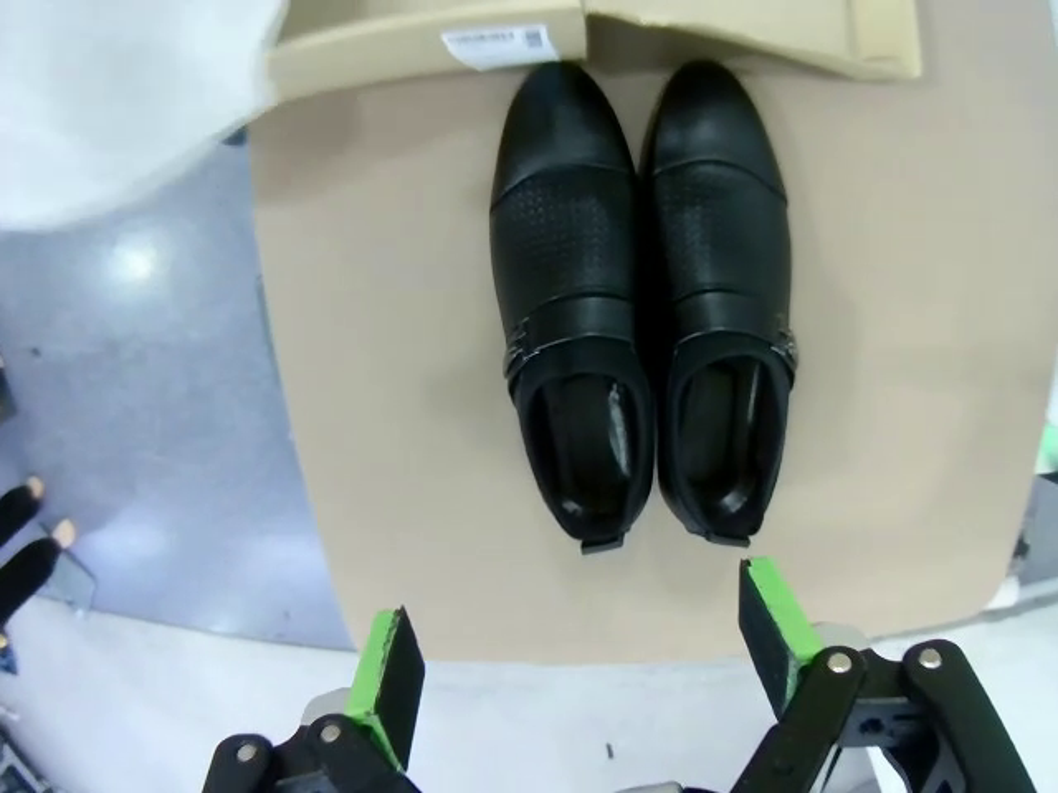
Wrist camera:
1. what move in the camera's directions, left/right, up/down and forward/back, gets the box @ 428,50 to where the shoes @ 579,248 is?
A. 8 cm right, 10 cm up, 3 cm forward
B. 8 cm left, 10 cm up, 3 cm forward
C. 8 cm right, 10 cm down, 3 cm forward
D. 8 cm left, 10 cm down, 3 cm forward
C.
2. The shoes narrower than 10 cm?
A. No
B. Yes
B.
